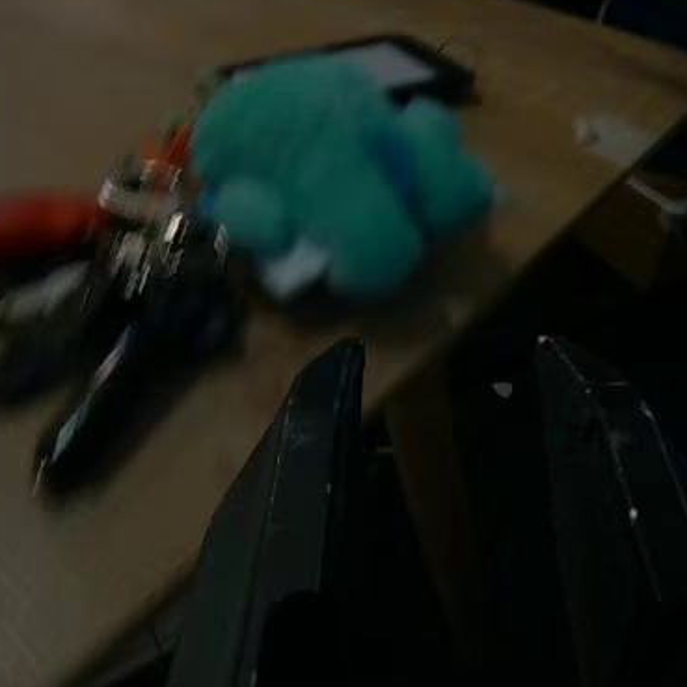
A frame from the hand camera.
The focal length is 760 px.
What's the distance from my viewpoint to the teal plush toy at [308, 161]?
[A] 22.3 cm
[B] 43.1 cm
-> A
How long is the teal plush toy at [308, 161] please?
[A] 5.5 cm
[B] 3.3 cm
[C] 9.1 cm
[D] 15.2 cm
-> C
